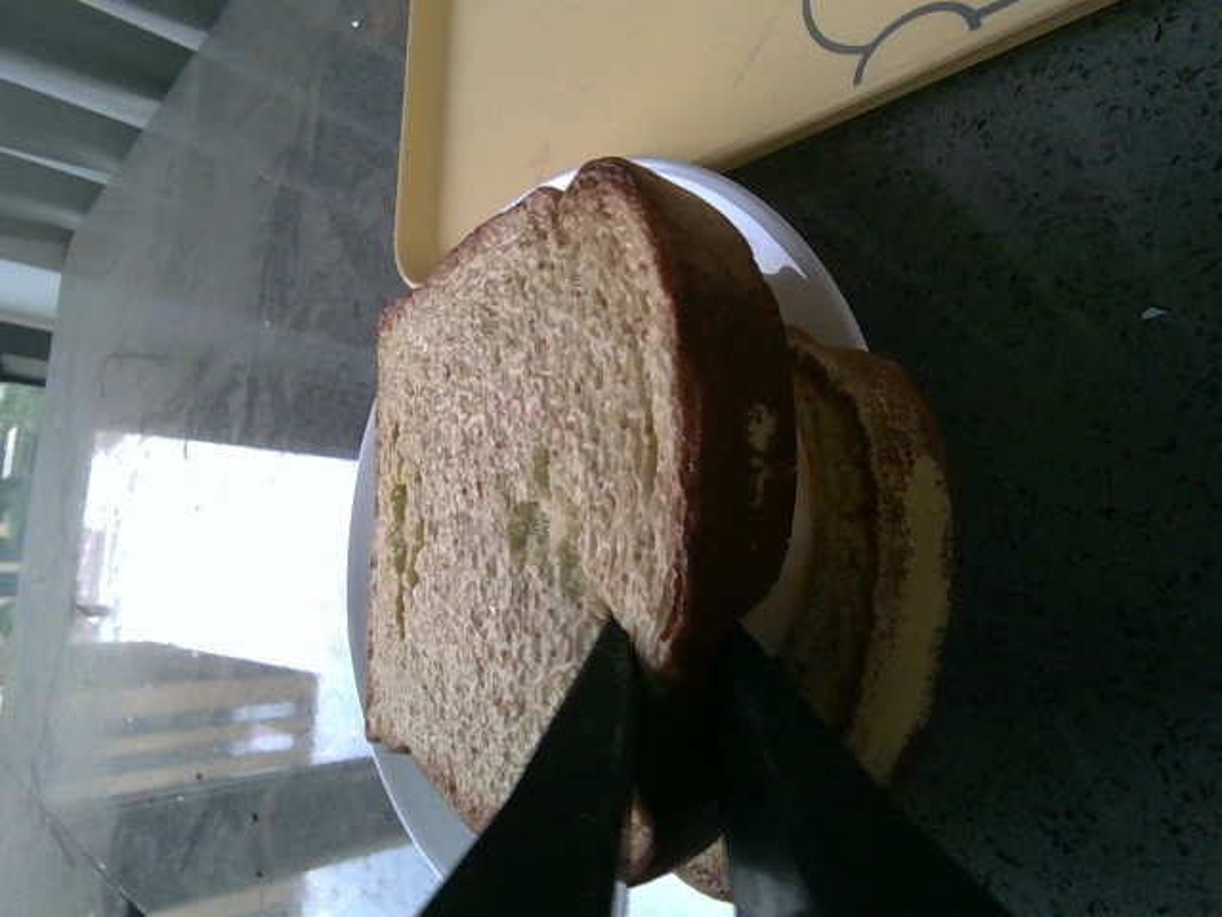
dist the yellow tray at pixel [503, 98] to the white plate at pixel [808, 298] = 19.6cm
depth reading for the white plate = 14.7cm
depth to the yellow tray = 29.0cm
